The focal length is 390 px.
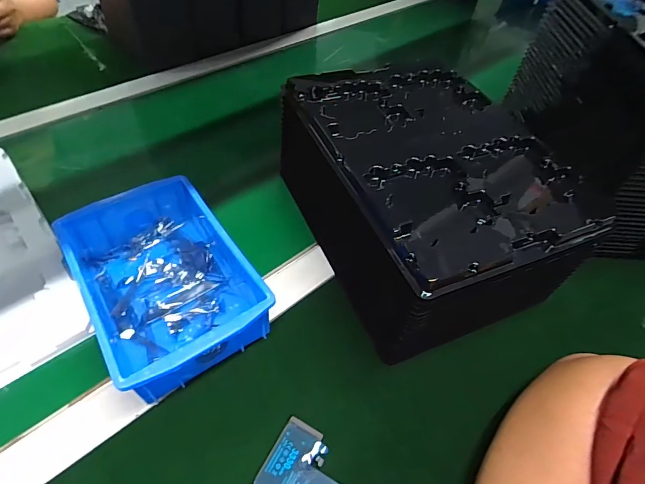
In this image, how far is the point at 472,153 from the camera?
381 millimetres

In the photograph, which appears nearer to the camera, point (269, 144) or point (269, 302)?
point (269, 302)

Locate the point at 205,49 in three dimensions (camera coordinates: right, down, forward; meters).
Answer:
(-0.215, -0.352, 0.720)

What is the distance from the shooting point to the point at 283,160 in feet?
1.656

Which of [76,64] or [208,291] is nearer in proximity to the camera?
[208,291]

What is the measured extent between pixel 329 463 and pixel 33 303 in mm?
314

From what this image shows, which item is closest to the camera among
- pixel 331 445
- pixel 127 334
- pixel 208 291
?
pixel 331 445

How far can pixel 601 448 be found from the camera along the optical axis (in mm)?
249

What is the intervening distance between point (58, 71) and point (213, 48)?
0.263 meters

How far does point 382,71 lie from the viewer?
0.456m

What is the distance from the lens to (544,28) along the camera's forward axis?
532 millimetres

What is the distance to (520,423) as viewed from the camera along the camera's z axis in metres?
0.290

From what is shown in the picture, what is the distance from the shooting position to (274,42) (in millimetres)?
783

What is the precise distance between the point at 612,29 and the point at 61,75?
79.1cm

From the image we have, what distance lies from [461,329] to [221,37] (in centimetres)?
65.3

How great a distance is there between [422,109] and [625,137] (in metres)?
0.195

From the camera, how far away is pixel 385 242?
12.05 inches

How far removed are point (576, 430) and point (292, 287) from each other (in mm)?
267

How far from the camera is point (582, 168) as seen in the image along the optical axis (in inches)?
16.83

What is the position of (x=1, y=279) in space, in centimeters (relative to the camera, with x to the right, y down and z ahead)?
(-32.2, 3.7, 39.4)

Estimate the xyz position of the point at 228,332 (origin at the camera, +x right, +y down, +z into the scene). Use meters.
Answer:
(-0.073, 0.070, 0.305)

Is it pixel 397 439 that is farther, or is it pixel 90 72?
pixel 90 72

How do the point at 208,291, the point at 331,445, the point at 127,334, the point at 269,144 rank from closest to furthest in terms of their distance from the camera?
the point at 331,445 → the point at 127,334 → the point at 208,291 → the point at 269,144
